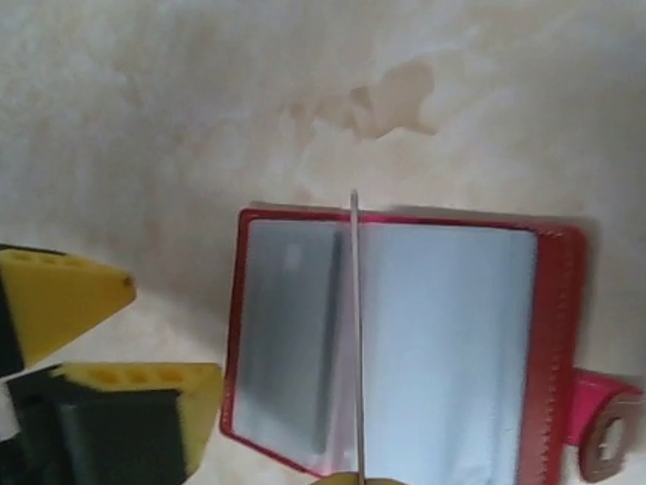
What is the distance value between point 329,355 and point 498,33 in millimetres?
127

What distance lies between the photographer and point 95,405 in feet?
0.58

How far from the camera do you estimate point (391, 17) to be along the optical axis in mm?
224

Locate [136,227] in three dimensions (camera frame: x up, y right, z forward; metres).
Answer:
(0.008, -0.108, 0.356)

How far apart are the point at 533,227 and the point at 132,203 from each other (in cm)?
25.7

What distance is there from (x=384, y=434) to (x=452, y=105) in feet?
0.38

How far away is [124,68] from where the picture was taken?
1.240 feet

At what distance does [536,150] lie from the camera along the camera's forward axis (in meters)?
0.18

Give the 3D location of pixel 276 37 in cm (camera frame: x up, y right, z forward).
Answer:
(9.1, -2.0, 27.2)

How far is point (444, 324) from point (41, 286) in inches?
7.48

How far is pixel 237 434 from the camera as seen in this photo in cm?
26.8

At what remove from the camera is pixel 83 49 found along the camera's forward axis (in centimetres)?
42.4

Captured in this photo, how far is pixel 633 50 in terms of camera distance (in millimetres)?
159

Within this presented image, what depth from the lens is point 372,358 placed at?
0.21 metres

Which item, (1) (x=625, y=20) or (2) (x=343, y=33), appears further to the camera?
(2) (x=343, y=33)

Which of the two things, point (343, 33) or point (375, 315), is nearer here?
point (375, 315)

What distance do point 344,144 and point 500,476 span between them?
0.442 ft

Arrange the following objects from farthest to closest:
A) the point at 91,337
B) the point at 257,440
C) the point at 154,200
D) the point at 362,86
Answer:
the point at 91,337
the point at 154,200
the point at 257,440
the point at 362,86

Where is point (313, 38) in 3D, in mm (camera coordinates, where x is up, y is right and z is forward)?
(85, -4, 254)

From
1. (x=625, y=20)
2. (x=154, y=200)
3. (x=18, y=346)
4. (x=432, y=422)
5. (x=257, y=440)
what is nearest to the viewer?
(x=625, y=20)

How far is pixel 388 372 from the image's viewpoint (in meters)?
0.20

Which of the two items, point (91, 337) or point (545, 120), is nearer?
point (545, 120)

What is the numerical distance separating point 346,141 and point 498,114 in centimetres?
6.7
